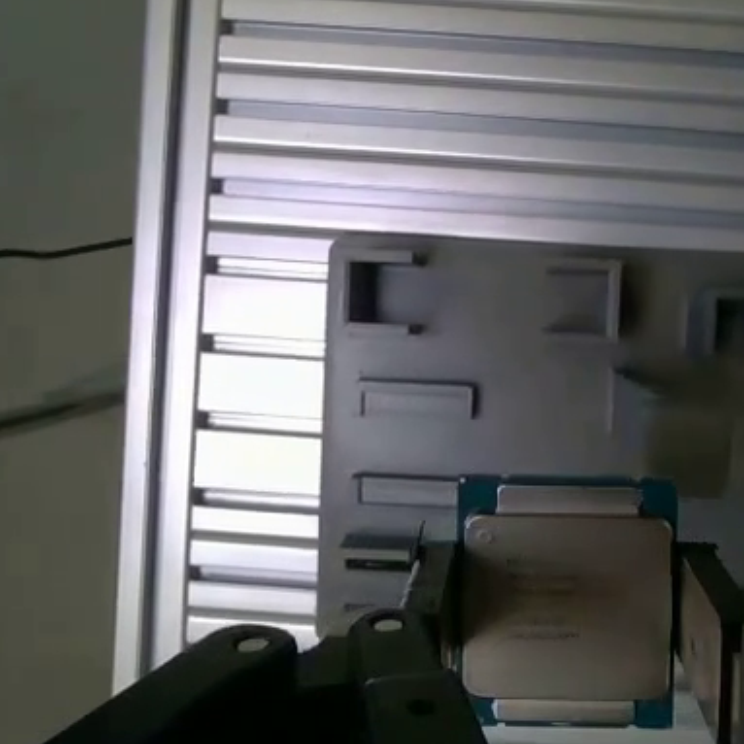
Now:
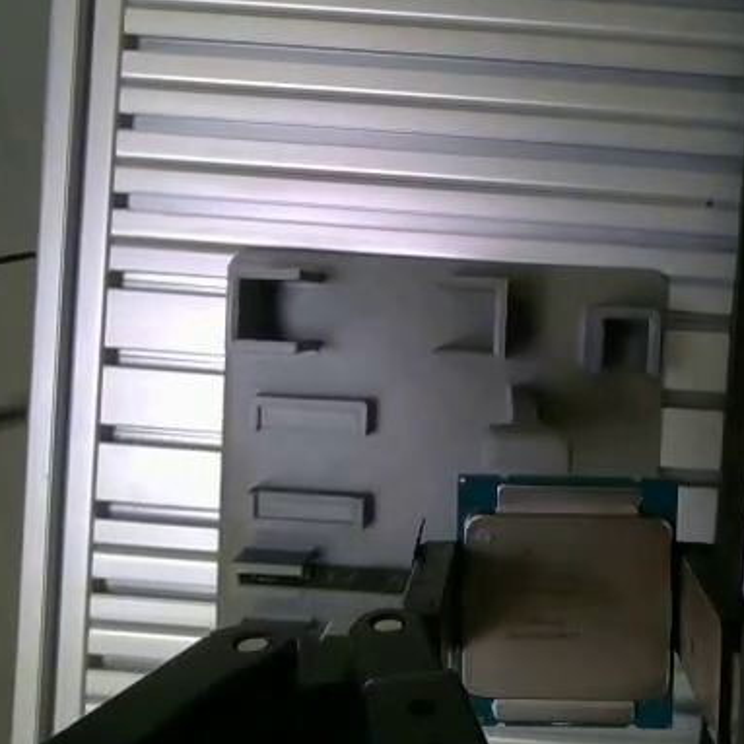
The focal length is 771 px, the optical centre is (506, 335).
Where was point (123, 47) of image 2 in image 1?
[220, 32]
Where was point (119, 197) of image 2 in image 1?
[216, 182]
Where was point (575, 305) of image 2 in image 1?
[679, 289]
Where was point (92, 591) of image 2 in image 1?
[189, 578]
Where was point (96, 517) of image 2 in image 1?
[193, 504]
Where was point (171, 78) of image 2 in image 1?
[270, 63]
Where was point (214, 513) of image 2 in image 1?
[314, 500]
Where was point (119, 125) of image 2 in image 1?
[216, 110]
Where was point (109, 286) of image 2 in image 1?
[206, 272]
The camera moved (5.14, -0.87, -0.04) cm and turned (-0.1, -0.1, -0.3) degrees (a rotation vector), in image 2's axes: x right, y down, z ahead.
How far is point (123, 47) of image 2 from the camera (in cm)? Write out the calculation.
Same point in image 1: (220, 32)
Lens distortion: small
Corrected for the turn = (220, 32) rotated by (0.1, 0.1, 0.3) degrees = (223, 29)
Shift in x = 223 - 123 = 100 px
Pixels from centre = 223 - 506 = -283 px
Depth = (focal length · move right - pixels from centre · move ahead) / shift = (771 · 5.14 - (-283) · (-0.04)) / 100 = (3962.94 - 11.32) / 100 = 3951.62 / 100 = 39.5 cm
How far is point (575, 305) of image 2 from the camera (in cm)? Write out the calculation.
Same point in image 1: (679, 289)
Lens distortion: small
Corrected for the turn = (679, 289) rotated by (0.1, 0.1, 0.3) degrees = (681, 289)
Shift in x = 681 - 575 = 106 px
Pixels from centre = 681 - 506 = 175 px
Depth = (focal length · move right - pixels from centre · move ahead) / shift = (771 · 5.14 - 175 · (-0.04)) / 106 = (3962.94 - (-7)) / 106 = 3969.94 / 106 = 37.5 cm
